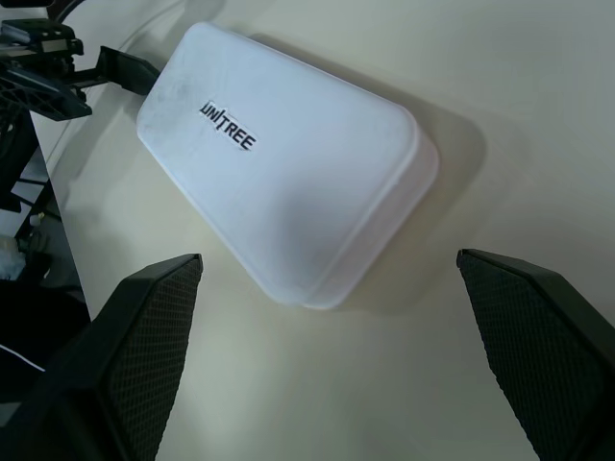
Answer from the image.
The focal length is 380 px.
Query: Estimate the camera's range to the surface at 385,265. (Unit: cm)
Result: Depth: 14.9 centimetres.
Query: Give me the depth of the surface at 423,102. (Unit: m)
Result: About 0.160 metres from the camera.
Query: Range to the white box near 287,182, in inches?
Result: It's 5.7 inches away.
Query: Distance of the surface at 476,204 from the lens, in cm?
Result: It's 13.6 centimetres away.
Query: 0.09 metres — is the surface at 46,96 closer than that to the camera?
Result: Nope.
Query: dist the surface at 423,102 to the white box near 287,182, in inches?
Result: Around 2.7 inches, point to point.
